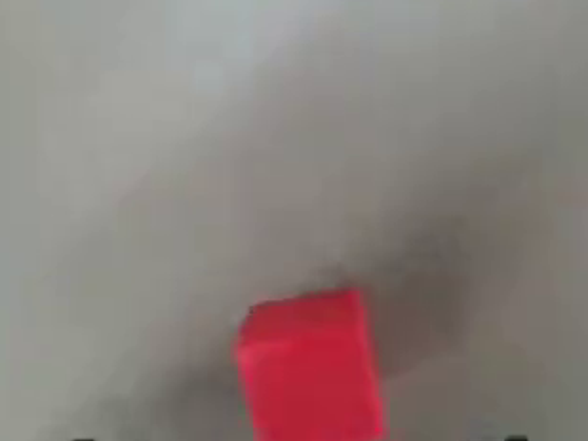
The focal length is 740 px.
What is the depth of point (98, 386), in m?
0.234
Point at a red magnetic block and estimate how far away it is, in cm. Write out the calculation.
Location: (309, 375)
Opposite edges: (241, 387), (378, 363)
Size in pixels = √((378 − 241)² + (387 − 363)²) = 139 px
Actual size ≈ 3.7 cm
Depth = focal length × actual size / size in pixels = 740 × 3.7 / 139 = 19.7 cm
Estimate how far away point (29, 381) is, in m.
0.234
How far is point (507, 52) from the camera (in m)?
0.213
